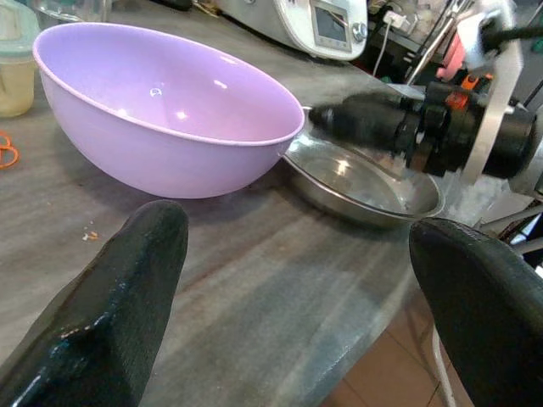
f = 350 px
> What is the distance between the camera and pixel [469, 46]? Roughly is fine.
22 centimetres
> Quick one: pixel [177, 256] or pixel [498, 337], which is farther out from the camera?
pixel [177, 256]
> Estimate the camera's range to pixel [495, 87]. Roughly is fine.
21 centimetres
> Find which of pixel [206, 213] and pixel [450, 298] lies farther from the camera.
pixel [206, 213]
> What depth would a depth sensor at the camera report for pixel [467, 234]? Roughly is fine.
8 centimetres
